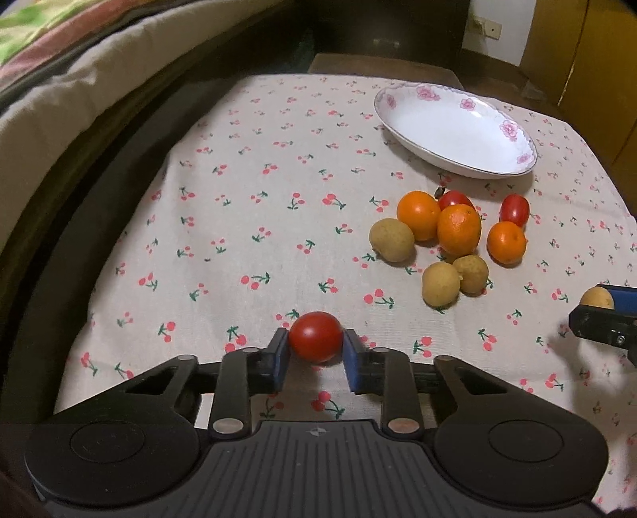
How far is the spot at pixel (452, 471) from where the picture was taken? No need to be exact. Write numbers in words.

four centimetres

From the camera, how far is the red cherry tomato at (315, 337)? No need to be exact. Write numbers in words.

fourteen centimetres

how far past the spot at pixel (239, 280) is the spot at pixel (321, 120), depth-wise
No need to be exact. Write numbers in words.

eleven centimetres

